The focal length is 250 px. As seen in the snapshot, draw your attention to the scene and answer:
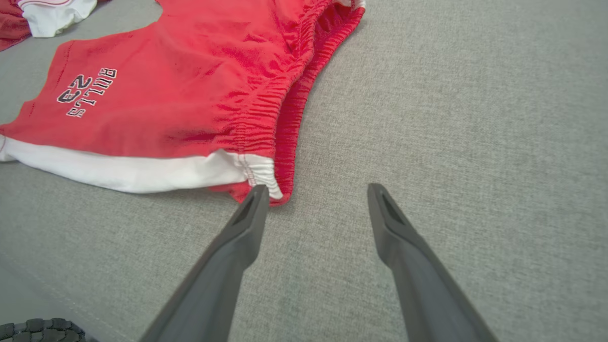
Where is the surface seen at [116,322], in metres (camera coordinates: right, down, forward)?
(-0.108, 0.088, 0.141)

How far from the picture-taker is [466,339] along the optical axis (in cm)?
5.1

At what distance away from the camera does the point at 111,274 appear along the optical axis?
151mm

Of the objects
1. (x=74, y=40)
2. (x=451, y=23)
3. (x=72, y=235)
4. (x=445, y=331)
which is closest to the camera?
(x=445, y=331)

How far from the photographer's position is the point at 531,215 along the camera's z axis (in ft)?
0.372

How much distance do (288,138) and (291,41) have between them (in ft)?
0.274

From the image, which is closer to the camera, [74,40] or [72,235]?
[72,235]

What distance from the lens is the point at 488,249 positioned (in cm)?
11.1

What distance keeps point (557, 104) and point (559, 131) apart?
0.021 metres

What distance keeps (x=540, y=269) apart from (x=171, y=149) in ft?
0.630

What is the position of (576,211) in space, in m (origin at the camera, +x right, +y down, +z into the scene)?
(0.129, 0.019, 0.110)

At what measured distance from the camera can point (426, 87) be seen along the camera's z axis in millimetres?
162

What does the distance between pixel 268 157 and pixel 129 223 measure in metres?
0.114

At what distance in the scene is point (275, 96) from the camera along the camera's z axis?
0.128m

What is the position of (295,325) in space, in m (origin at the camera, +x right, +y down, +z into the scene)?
(-0.004, 0.073, 0.116)

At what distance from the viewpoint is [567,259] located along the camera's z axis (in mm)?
102

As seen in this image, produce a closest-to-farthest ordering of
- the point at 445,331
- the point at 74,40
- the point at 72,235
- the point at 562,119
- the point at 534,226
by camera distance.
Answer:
the point at 445,331 → the point at 534,226 → the point at 562,119 → the point at 72,235 → the point at 74,40

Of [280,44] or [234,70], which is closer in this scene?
[234,70]

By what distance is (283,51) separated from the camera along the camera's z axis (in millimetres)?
175

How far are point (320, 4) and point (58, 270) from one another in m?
0.258

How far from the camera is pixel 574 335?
9.0 cm

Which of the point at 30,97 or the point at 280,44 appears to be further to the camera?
the point at 30,97

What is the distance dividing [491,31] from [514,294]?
0.610 ft
